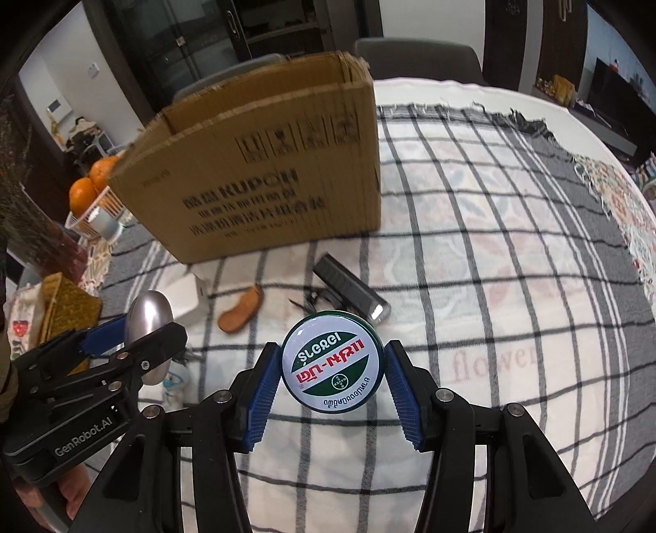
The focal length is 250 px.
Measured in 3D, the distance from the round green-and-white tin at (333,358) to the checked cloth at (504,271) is 20.0 centimeters.
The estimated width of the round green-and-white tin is 4.5 centimeters.
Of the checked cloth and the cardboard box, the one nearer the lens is the cardboard box.
